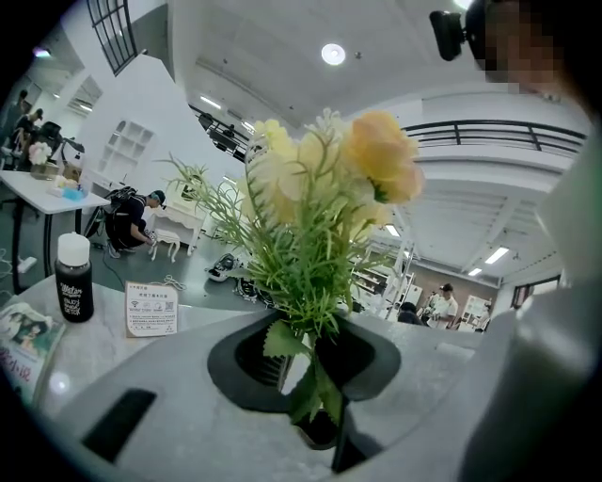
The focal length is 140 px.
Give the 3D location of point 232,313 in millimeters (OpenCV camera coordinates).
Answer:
(-233, 263, 423)

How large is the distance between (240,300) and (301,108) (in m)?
6.549

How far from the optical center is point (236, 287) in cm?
207.4

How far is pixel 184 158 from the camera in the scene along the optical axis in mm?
2206

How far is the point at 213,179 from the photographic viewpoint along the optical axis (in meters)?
2.734

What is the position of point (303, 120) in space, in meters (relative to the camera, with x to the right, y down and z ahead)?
(0.084, -4.954, 5.019)

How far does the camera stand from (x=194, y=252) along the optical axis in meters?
2.555

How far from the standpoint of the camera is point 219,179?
2827 mm

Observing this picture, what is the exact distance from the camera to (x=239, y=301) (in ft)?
5.832

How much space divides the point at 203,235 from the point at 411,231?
6.482 metres

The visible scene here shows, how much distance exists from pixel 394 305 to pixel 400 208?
193.1cm

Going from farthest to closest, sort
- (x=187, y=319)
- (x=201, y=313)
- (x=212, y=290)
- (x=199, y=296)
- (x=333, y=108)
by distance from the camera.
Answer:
(x=333, y=108) → (x=212, y=290) → (x=199, y=296) → (x=201, y=313) → (x=187, y=319)

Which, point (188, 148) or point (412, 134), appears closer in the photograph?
point (412, 134)

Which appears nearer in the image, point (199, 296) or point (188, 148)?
point (199, 296)

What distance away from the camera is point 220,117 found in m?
5.030

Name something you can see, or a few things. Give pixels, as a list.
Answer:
- flowers (320, 207)

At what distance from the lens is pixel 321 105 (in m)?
4.057

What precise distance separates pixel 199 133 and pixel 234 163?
177.6 centimetres
